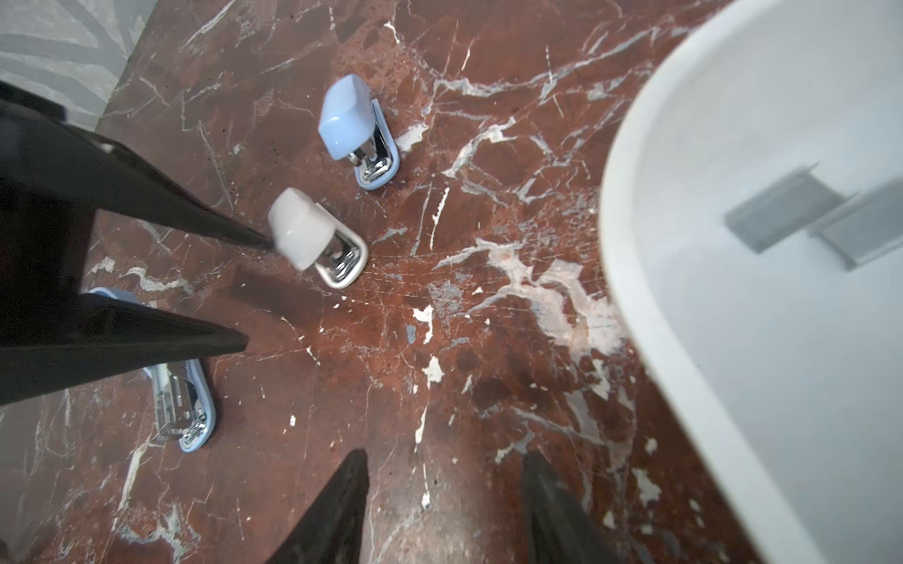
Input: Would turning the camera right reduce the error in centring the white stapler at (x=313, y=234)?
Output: no
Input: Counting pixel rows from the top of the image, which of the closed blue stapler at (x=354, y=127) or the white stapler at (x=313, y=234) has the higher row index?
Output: the white stapler
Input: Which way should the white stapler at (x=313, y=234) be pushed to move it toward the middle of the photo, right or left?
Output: right
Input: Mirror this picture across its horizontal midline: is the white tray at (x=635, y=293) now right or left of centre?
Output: right
